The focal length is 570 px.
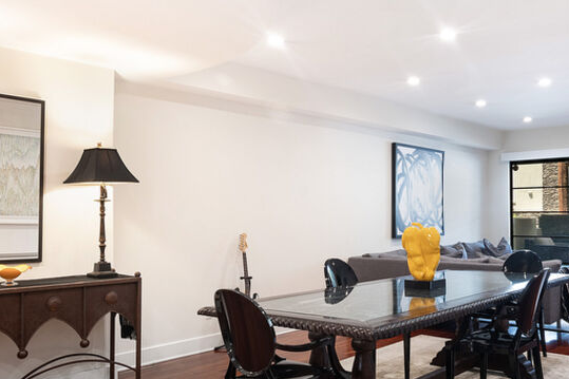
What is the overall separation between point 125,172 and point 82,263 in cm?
79

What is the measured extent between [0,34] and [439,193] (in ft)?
19.7

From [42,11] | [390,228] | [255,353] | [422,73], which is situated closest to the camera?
[255,353]

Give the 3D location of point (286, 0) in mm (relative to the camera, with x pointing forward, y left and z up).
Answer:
(3628, -34, 1176)

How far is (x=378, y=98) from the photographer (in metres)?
6.78

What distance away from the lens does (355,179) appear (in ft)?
23.0

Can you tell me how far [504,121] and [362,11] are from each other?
5.27 meters

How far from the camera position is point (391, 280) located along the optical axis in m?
4.09

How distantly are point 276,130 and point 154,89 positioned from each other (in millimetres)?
1396

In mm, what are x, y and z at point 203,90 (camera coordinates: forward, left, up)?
(5299, 691, 882)

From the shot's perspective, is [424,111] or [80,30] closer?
[80,30]

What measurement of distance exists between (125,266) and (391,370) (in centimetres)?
242

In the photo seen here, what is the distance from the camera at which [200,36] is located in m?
4.08

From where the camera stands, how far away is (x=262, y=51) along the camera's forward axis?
193 inches

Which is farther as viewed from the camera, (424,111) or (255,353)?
(424,111)

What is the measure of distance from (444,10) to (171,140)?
2.79 metres

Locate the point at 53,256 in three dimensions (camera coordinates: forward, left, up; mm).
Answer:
(4457, 1649, -495)

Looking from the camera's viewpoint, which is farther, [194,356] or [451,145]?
[451,145]

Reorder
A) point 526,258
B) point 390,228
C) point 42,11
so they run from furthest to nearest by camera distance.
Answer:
point 390,228 > point 526,258 > point 42,11

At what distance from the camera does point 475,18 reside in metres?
3.88

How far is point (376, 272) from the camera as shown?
603 cm

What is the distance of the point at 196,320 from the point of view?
18.2 ft

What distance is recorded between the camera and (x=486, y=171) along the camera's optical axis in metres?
9.54
